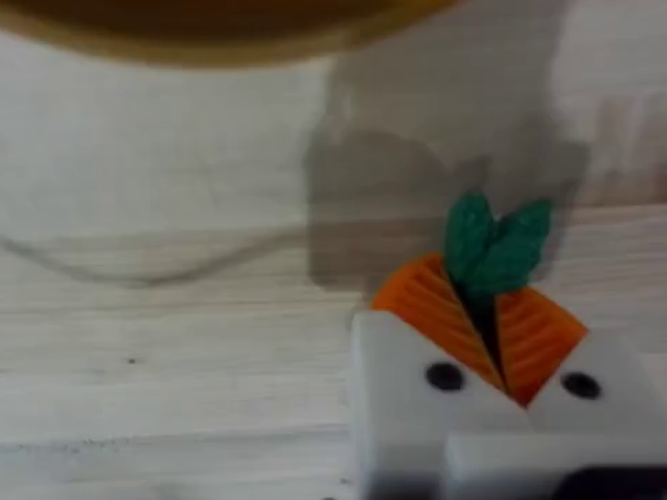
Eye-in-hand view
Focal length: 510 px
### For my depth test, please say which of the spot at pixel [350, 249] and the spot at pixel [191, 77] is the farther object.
The spot at pixel [350, 249].

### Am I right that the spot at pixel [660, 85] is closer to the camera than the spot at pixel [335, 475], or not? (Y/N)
Y.

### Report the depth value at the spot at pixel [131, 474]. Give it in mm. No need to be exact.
318 mm.

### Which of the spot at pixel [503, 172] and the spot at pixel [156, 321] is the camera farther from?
The spot at pixel [156, 321].

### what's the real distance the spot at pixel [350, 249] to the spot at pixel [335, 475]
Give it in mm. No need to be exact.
182 mm.

